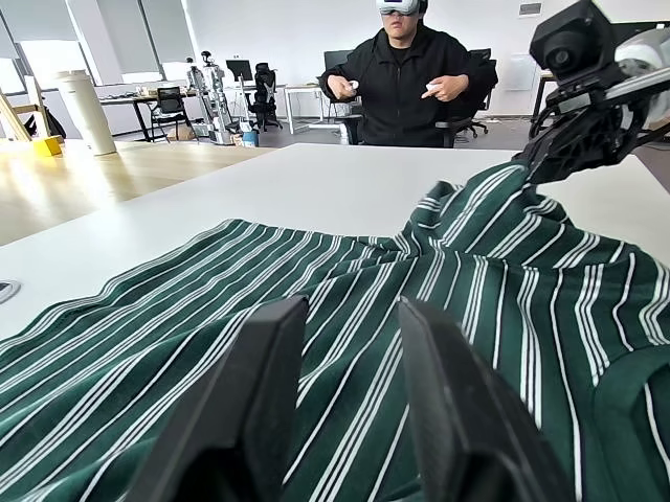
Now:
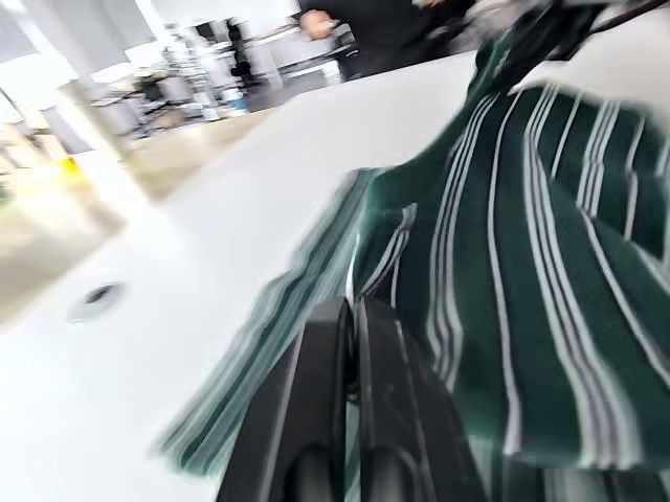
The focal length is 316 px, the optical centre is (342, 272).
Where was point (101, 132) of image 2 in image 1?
[90, 124]
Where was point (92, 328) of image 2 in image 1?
out of view
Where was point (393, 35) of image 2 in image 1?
[399, 117]
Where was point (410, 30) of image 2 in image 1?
[415, 118]
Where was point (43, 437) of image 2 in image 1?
out of view
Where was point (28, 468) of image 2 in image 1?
out of view
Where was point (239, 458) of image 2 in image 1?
on the gripper
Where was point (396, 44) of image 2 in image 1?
[400, 125]
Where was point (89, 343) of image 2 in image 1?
out of view
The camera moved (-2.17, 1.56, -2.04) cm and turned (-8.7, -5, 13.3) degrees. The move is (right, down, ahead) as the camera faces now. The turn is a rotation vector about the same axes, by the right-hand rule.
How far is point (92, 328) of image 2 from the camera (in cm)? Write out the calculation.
Same point in image 1: out of view, so can't triangulate
Estimated depth: about 28.7 cm
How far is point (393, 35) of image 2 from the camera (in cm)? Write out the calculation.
Same point in image 1: (399, 117)
Lens distortion: small
Corrected for the turn = (399, 117) rotated by (8.7, 5, -13.3) degrees = (387, 36)
Parallax in x = 387 - 393 = -6 px, too small to triangulate
Estimated depth: about 104.0 cm
